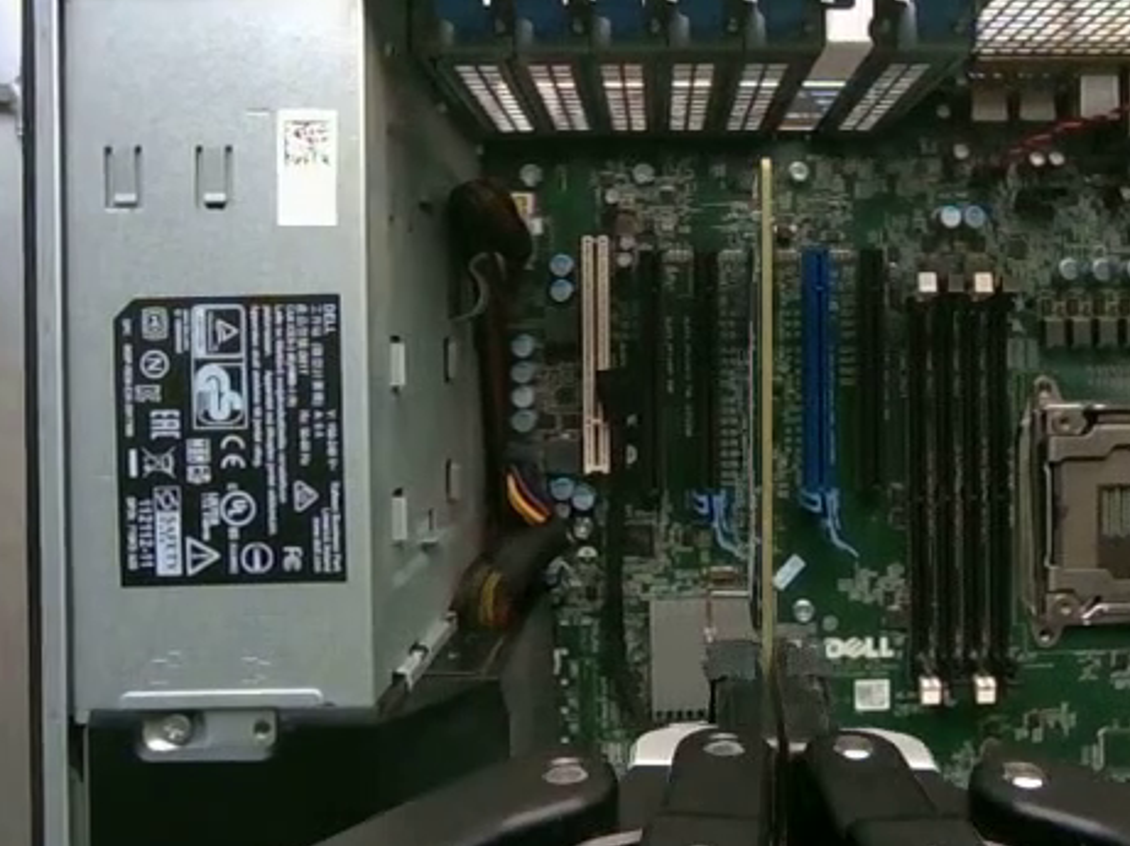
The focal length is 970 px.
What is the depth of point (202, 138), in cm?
21.3
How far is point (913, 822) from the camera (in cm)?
8.5
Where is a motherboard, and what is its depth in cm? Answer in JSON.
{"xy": [947, 405], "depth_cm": 36.2}
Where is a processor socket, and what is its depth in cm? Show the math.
Location: (1116, 476)
Endpoints: (1117, 406), (1121, 625)
Apparent span = √((1121 - 1117)² + (625 - 406)²) = 219 px
Actual span ≈ 8.3 cm
Depth = focal length · actual span / apparent span = 970 · 8.3 / 219 = 36.8 cm
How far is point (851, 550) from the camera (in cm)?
34.8
